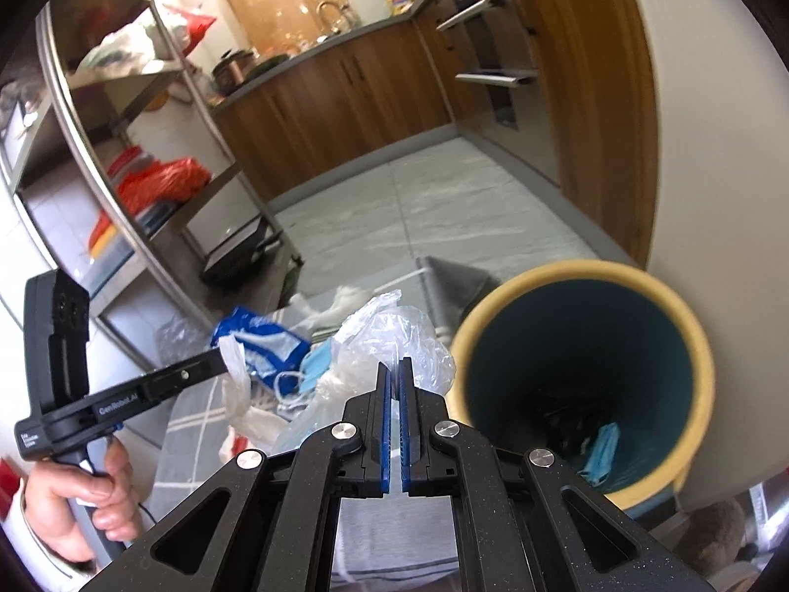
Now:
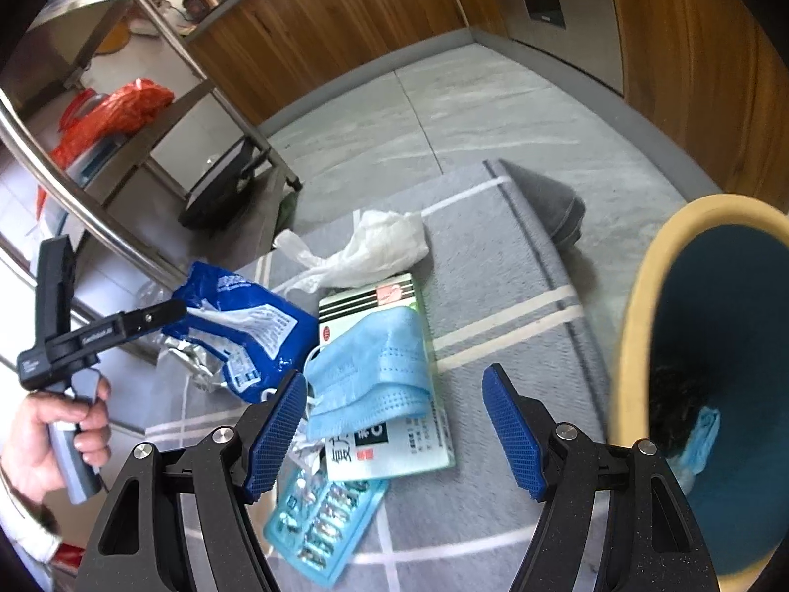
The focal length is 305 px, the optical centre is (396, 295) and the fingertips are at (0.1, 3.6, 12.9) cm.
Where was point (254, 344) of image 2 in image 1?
[273, 354]
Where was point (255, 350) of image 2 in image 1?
[274, 357]
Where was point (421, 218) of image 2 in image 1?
[373, 293]
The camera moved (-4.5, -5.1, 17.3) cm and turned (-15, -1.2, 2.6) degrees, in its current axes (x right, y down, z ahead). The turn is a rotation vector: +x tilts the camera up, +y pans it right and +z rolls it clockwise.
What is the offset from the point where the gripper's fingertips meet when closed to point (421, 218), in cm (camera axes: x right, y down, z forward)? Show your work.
Same point in image 1: (373, 293)
Lens distortion: small
With the camera's turn undone = (373, 293) rotated by (15, 1.2, -2.6) degrees = (377, 212)
Disparity in x = 377 − 421 = -44 px
Pixels from centre = 377 − 396 = -19 px
Depth = (focal length × move right − pixels from centre × move ahead) ÷ disparity = (305 × (-4.5) − (-19) × 17.3) ÷ (-44) = (-1372.5 − (-328.7)) ÷ (-44) = -1043.8 ÷ (-44) = 23.7 cm
Right of the camera ≈ 2.0 cm
Down from the camera ≈ -6.1 cm
From the fingertips = (right, down, depth) − fingertips = (2.0, -6.1, 23.7) − (0.1, 3.6, 12.9) = (1.9, -9.7, 10.8) cm
Between the fingers? no
